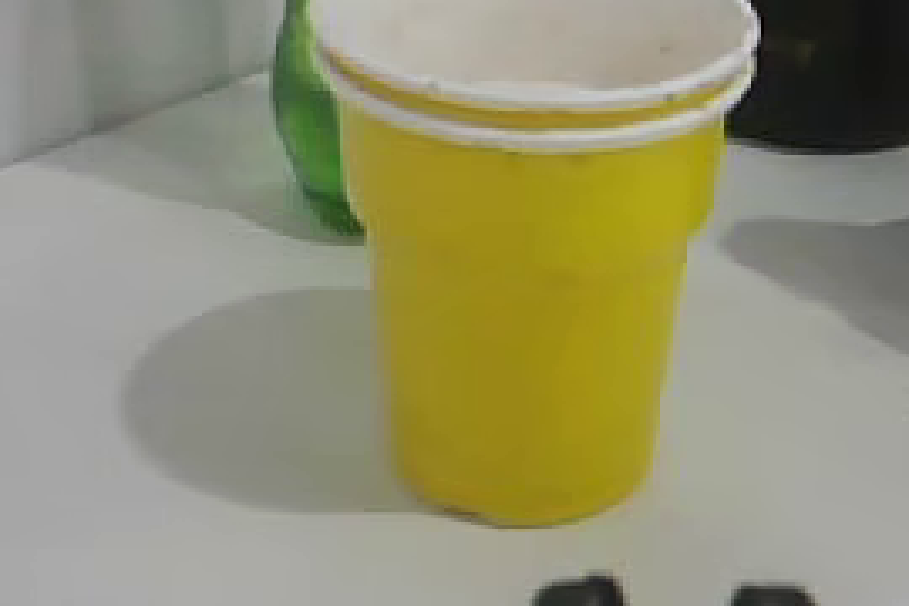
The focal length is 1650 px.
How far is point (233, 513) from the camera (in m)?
0.277
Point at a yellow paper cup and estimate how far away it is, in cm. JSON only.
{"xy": [516, 31], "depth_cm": 29.3}
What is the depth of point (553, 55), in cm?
29.4
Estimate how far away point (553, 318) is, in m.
0.257
